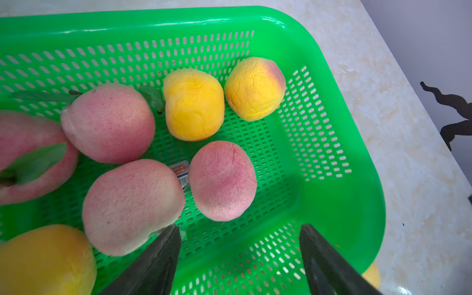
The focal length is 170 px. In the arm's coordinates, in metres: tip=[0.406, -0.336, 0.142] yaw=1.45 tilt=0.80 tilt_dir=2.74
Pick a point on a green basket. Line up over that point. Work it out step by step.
Green basket: at (64, 52)
Spot straight below the gripper: (219, 220)
Offset right in the picture ~ -0.133 m
Offset up in the picture ~ 0.124 m
Picture right, in the arm's axes = (cos(yaw), sin(yaw)) = (cos(1.45), sin(1.45)) = (0.121, 0.993)
Picture up, in the arm's axes = (-sin(yaw), cos(yaw)) = (-0.993, 0.121)
Move = offset right * picture right + offset up * picture up = -0.133 * (0.121, 0.993) + 0.124 * (-0.993, 0.121) = (-0.139, -0.117) m
Target = tip + move = (0.406, -0.336) + (-0.139, -0.117) = (0.267, -0.453) m
Distance to move = sqrt((-0.139)**2 + (-0.117)**2) = 0.182 m
Lined up before moving (within 0.02 m)? 0.182 >= 0.02, so no
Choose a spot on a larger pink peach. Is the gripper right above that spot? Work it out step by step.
Larger pink peach: at (109, 123)
Spot straight below the gripper: (219, 220)
Offset right in the picture ~ -0.098 m
Offset up in the picture ~ 0.075 m
Picture right, in the arm's axes = (cos(yaw), sin(yaw)) = (cos(1.45), sin(1.45)) = (0.121, 0.993)
Picture up, in the arm's axes = (-sin(yaw), cos(yaw)) = (-0.993, 0.121)
Move = offset right * picture right + offset up * picture up = -0.098 * (0.121, 0.993) + 0.075 * (-0.993, 0.121) = (-0.086, -0.088) m
Target = tip + move = (0.406, -0.336) + (-0.086, -0.088) = (0.320, -0.424) m
Distance to move = sqrt((-0.086)**2 + (-0.088)**2) = 0.123 m
Lined up (within 0.02 m)? 0.123 >= 0.02, so no
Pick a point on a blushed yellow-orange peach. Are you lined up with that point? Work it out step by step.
Blushed yellow-orange peach: at (254, 86)
Spot straight below the gripper: (219, 220)
Offset right in the picture ~ 0.034 m
Offset up in the picture ~ 0.129 m
Picture right, in the arm's axes = (cos(yaw), sin(yaw)) = (cos(1.45), sin(1.45)) = (0.121, 0.993)
Picture up, in the arm's axes = (-sin(yaw), cos(yaw)) = (-0.993, 0.121)
Move = offset right * picture right + offset up * picture up = 0.034 * (0.121, 0.993) + 0.129 * (-0.993, 0.121) = (-0.124, 0.049) m
Target = tip + move = (0.406, -0.336) + (-0.124, 0.049) = (0.282, -0.287) m
Distance to move = sqrt((-0.124)**2 + 0.049**2) = 0.133 m
Lined up (within 0.02 m)? 0.133 >= 0.02, so no
